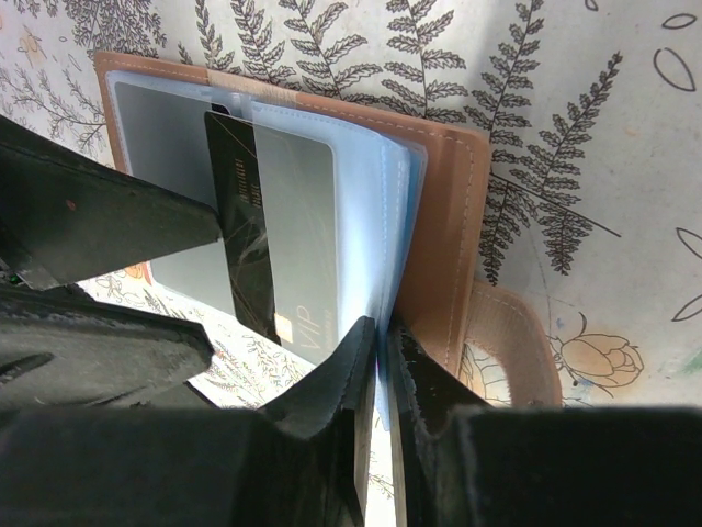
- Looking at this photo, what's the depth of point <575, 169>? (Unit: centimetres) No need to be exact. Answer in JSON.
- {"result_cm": 10}
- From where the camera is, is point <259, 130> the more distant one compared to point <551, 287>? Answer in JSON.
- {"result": true}
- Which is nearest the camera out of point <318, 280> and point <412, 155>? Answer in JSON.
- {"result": "point <412, 155>"}
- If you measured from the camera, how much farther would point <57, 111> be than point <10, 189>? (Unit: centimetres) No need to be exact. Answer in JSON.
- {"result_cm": 8}
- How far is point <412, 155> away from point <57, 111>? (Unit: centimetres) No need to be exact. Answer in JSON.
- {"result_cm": 20}
